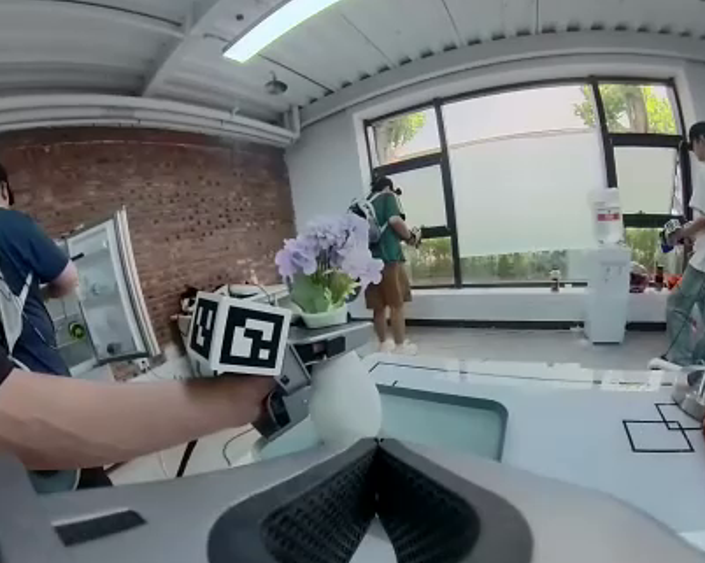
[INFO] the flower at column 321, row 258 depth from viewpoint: 30 cm.
